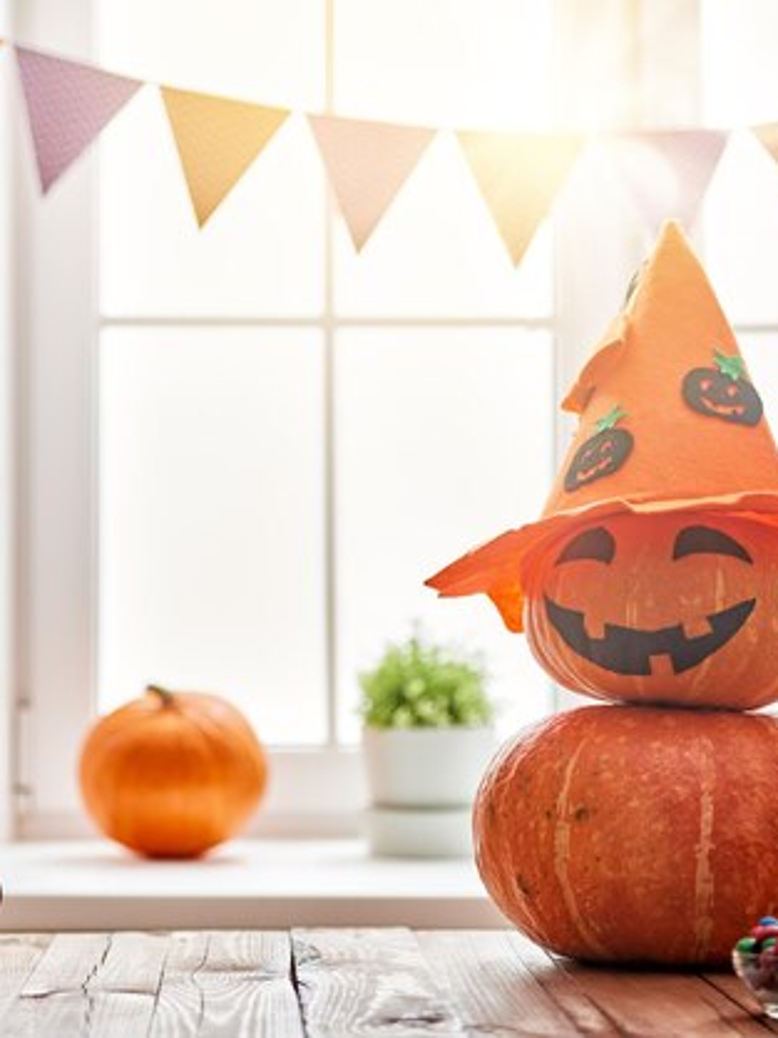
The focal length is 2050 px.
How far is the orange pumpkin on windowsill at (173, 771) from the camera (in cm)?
223.8
